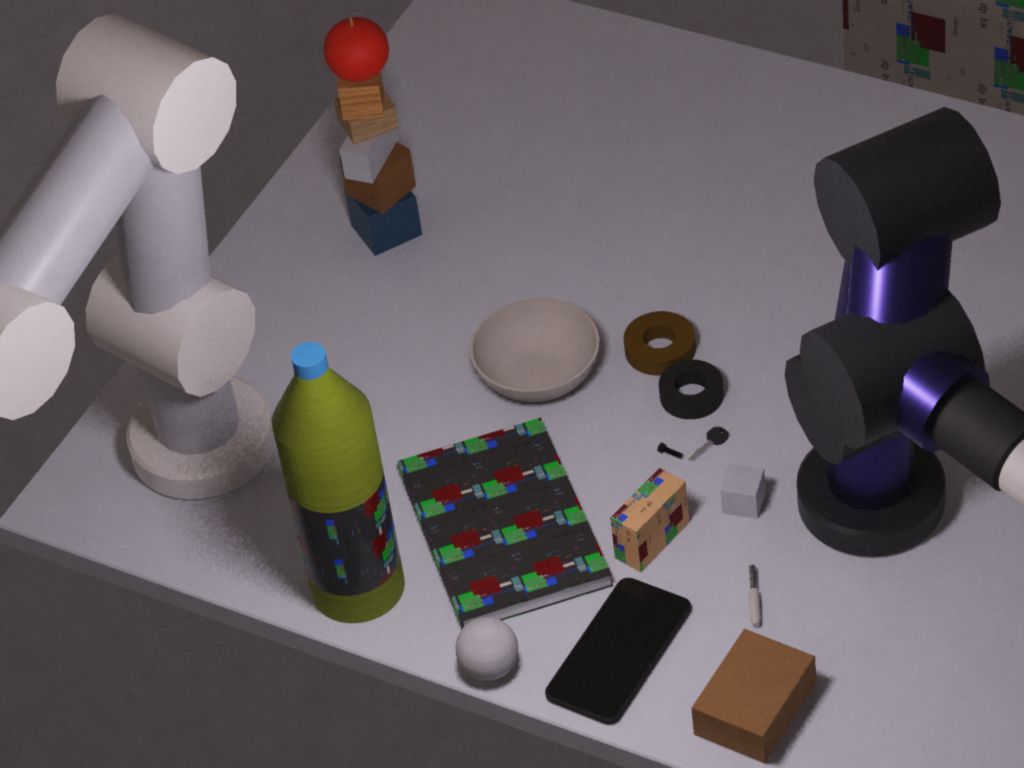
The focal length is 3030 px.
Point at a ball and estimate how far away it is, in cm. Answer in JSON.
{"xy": [486, 648], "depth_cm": 268.5}
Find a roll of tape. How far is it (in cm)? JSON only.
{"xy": [693, 402], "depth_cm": 290.8}
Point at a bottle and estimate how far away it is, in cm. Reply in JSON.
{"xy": [337, 491], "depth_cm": 265.5}
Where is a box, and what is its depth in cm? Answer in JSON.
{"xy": [754, 695], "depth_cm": 263.3}
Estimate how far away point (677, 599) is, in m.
2.757
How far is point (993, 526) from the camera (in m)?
2.789
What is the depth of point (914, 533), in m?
2.766
